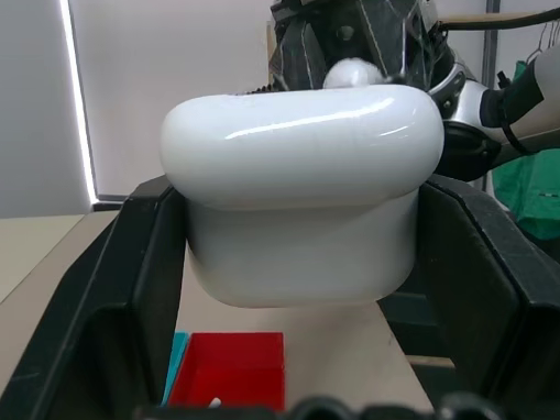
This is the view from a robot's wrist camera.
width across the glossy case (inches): 1.8
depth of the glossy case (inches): 3.1
